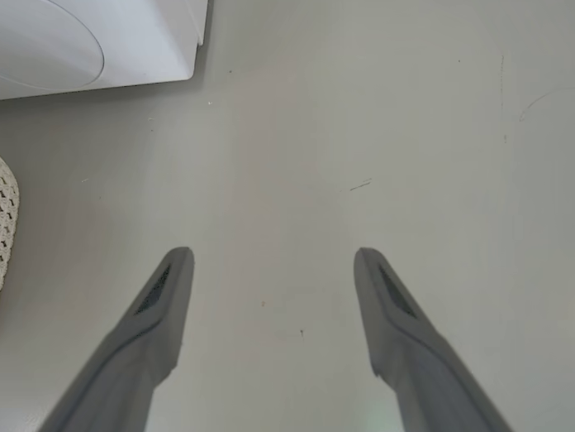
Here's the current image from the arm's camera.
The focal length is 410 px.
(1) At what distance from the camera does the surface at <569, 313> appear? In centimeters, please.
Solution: 24.9 cm
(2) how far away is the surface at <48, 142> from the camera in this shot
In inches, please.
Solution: 13.0 in
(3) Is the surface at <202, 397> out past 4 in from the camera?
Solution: yes
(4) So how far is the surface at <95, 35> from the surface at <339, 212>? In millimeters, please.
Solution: 199 mm
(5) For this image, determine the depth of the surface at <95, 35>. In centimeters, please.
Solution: 25.2 cm
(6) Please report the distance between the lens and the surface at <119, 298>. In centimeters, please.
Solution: 28.1 cm
